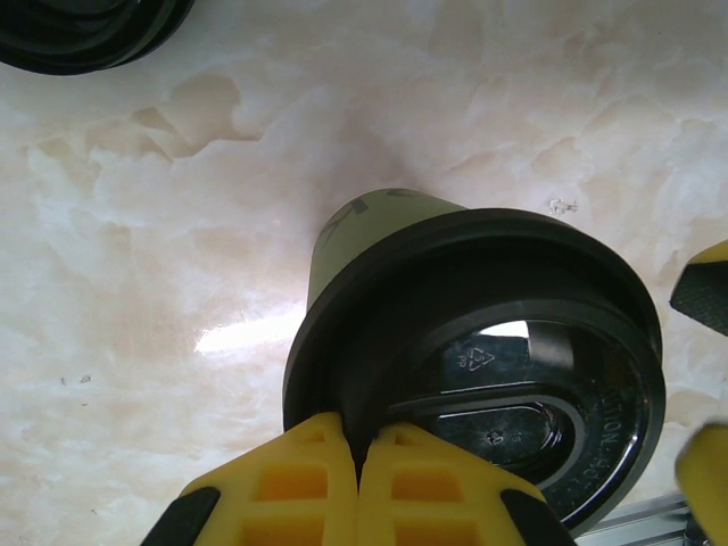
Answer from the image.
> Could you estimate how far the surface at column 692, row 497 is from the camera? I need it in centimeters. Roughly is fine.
Roughly 28 cm from the viewpoint.
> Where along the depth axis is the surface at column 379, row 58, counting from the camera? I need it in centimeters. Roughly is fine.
17 cm or so.
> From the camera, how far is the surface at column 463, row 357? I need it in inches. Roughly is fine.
I'd say 3 in.
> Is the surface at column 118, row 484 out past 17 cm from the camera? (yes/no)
yes
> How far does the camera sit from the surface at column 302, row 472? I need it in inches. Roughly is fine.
Looks like 3 in.
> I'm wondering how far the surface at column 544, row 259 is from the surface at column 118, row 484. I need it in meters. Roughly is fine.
Roughly 0.24 m.
